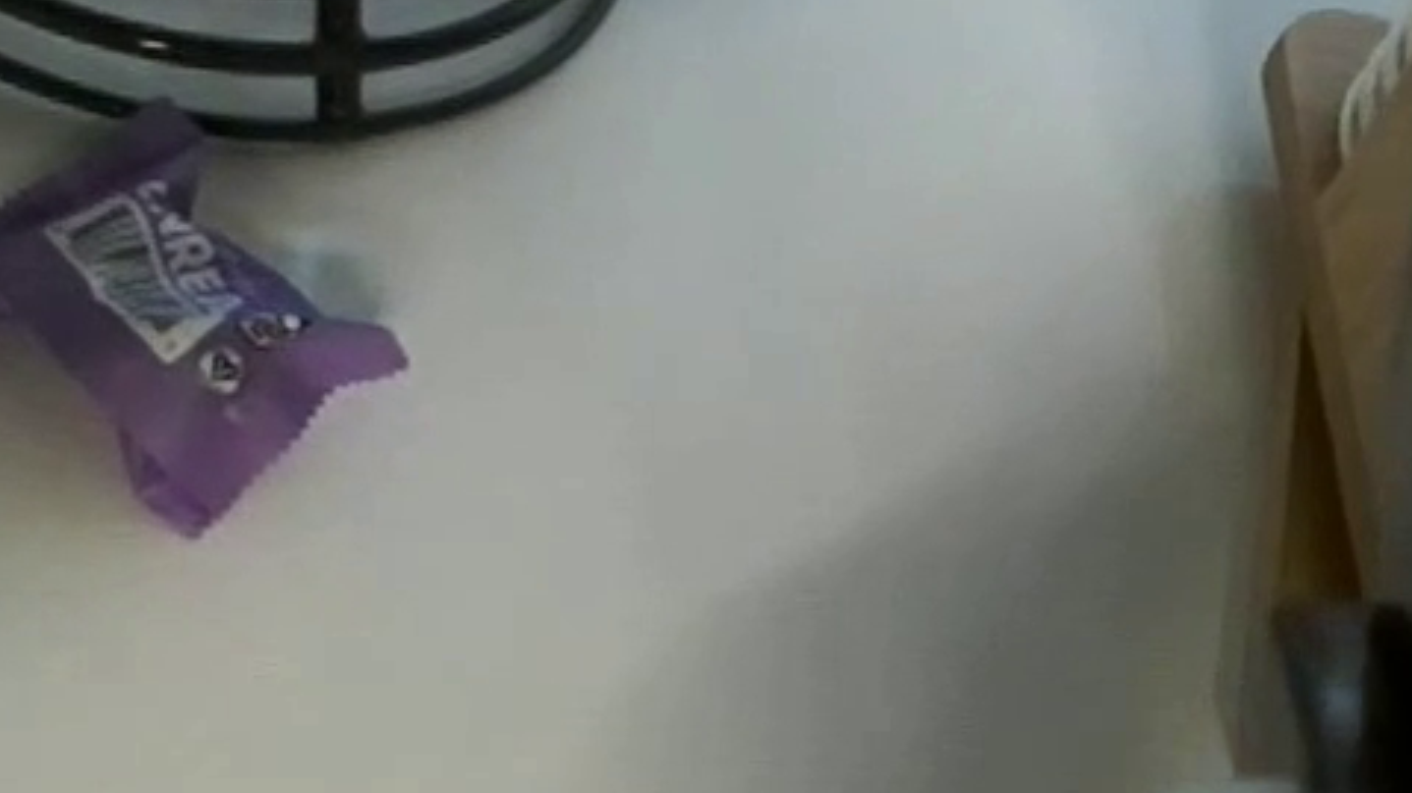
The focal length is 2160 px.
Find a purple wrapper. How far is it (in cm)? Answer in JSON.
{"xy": [204, 352], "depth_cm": 33.0}
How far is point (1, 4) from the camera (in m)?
0.360
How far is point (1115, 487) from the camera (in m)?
0.413
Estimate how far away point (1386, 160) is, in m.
0.406
